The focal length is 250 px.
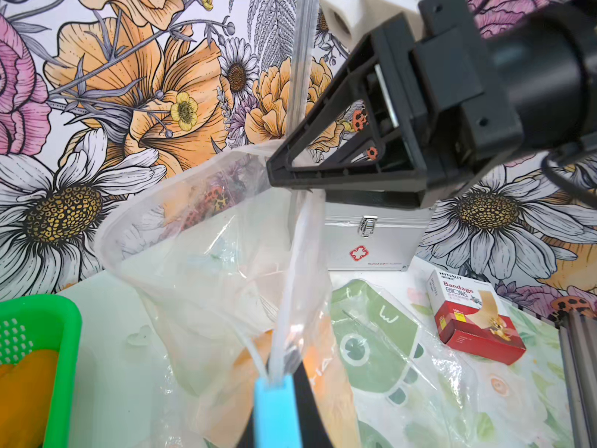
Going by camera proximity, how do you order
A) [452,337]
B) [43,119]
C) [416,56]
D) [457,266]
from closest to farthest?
[416,56] → [43,119] → [452,337] → [457,266]

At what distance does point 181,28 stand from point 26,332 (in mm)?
468

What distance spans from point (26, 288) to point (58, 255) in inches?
2.45

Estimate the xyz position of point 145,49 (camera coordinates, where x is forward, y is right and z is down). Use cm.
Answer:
(37.7, -24.0, -25.6)

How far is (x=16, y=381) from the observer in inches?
9.64

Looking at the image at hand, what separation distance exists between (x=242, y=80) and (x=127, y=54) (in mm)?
240

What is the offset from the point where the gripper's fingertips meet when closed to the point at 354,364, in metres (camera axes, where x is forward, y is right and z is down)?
(0.294, 0.088, 0.151)

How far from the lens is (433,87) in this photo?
0.100m

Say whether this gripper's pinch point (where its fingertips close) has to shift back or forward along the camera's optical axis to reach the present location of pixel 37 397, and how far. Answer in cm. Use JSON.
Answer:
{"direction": "forward", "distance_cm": 15.2}

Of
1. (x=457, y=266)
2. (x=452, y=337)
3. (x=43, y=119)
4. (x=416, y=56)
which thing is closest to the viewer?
(x=416, y=56)

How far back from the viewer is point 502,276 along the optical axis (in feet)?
1.969

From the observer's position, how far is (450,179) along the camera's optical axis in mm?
120

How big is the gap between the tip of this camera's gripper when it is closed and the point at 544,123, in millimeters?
144

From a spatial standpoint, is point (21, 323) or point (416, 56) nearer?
point (416, 56)

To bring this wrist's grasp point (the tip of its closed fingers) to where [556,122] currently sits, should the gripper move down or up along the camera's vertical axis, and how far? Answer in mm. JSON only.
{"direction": "up", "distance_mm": 89}

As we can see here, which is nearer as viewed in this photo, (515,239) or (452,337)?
(452,337)

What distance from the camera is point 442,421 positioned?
0.347 metres

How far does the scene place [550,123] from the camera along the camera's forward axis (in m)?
0.114

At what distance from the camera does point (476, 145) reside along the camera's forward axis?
0.095 m

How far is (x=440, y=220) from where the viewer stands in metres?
0.627

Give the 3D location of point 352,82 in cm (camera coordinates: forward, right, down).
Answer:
(12.3, 2.6, -6.5)

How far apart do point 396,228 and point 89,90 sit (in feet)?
1.784

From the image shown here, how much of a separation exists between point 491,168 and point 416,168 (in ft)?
0.122

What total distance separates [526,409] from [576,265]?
309 mm

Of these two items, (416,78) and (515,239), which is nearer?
(416,78)

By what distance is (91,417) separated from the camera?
0.968ft

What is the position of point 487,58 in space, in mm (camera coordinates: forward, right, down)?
(94, 69, -57)
